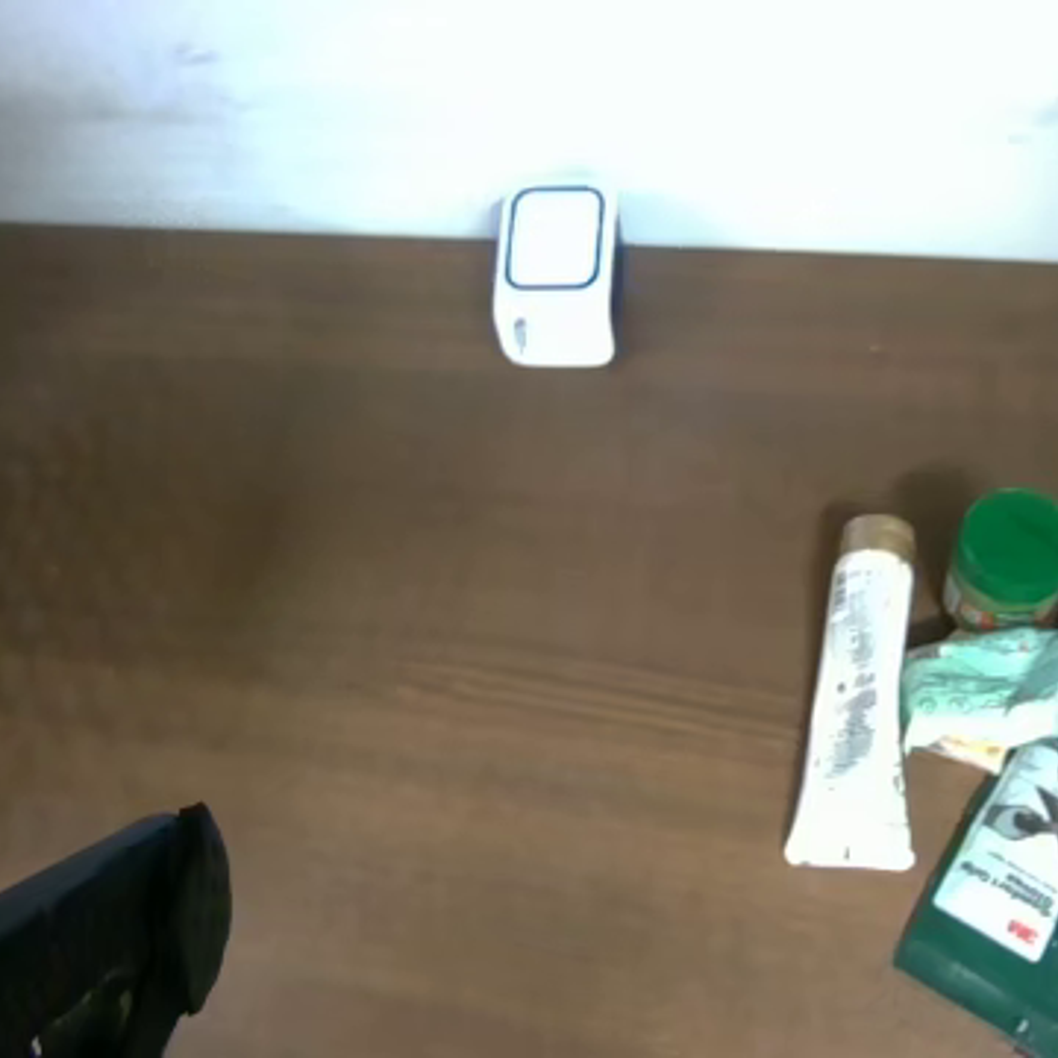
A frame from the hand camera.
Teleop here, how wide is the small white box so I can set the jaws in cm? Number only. 9.1
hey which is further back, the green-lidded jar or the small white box small white box
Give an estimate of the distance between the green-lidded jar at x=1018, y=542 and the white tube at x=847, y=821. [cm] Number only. 18.5
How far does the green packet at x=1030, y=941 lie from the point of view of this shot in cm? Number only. 50.6
